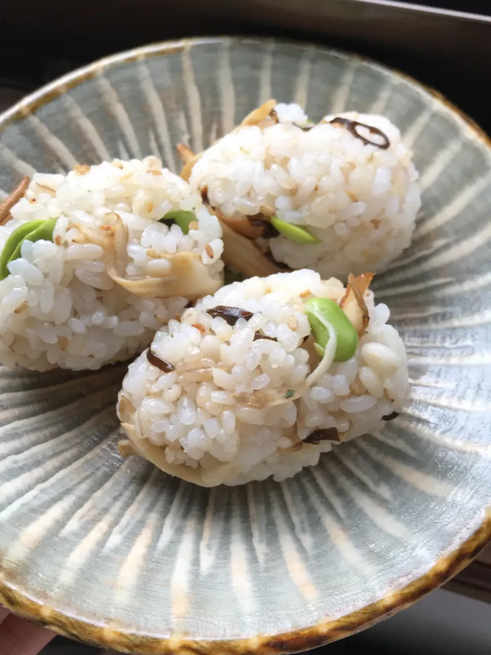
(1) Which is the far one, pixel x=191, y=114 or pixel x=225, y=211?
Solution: pixel x=191, y=114
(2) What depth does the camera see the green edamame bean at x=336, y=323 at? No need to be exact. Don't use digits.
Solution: eighteen centimetres
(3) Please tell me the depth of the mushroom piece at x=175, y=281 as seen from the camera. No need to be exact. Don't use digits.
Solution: nineteen centimetres
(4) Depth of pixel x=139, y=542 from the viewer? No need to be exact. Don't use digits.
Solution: eighteen centimetres
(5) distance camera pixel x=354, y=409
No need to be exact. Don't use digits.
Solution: eighteen centimetres
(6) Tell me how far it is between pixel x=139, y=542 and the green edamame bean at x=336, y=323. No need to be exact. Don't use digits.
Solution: six centimetres
